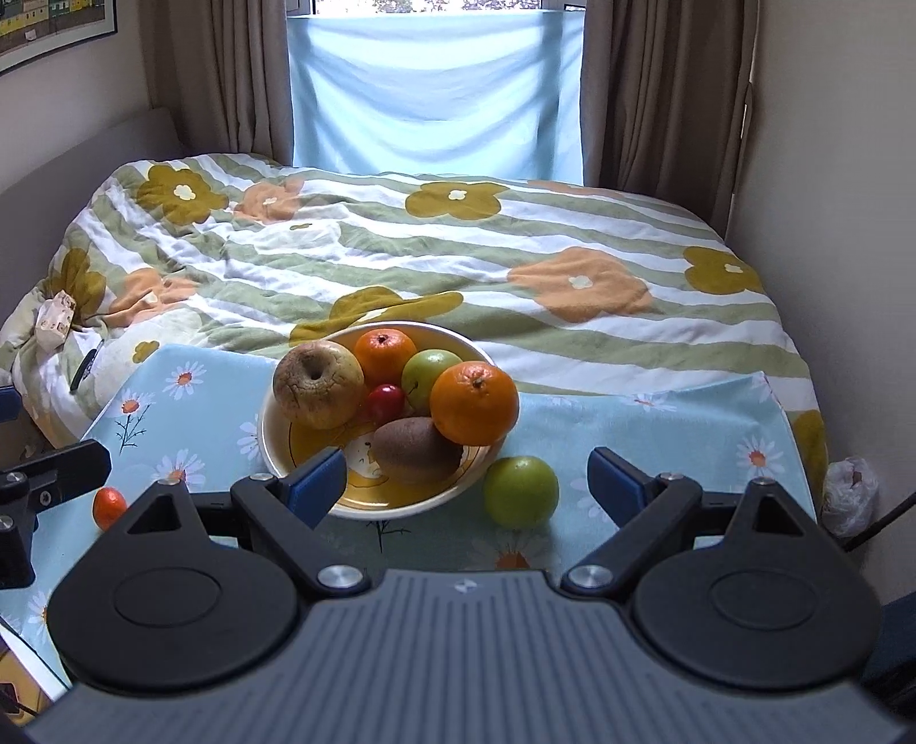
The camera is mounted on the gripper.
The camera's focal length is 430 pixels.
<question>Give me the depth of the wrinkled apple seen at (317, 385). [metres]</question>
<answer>Estimated at 0.303 metres.</answer>
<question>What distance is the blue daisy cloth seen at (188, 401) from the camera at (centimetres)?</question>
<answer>I'd say 36.7 centimetres.</answer>
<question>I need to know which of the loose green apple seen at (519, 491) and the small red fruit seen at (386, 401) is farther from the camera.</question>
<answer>The more distant is the small red fruit.</answer>
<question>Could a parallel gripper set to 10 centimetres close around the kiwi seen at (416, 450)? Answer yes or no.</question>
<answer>Yes.</answer>
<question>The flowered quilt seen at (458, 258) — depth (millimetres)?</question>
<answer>911 millimetres from the camera.</answer>
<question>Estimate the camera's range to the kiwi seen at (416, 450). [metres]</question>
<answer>Around 0.291 metres.</answer>
